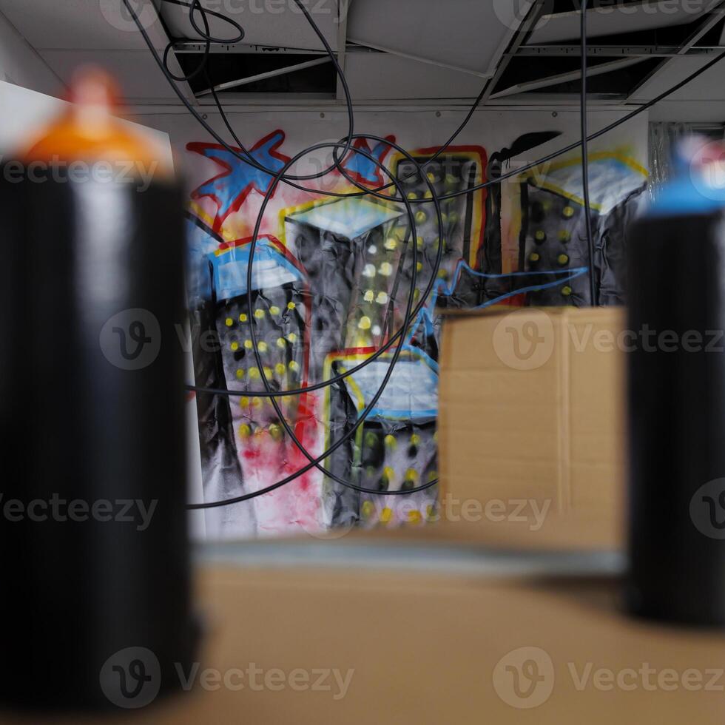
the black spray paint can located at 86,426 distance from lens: 24.2 cm
